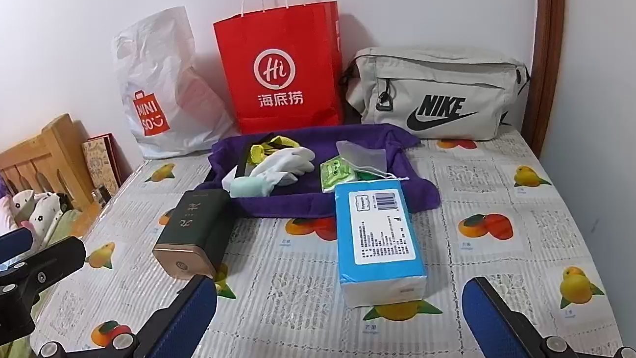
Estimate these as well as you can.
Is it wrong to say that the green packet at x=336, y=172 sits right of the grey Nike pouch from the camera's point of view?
yes
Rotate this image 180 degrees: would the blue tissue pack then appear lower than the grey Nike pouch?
no
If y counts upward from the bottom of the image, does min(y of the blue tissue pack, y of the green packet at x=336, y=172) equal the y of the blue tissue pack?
yes
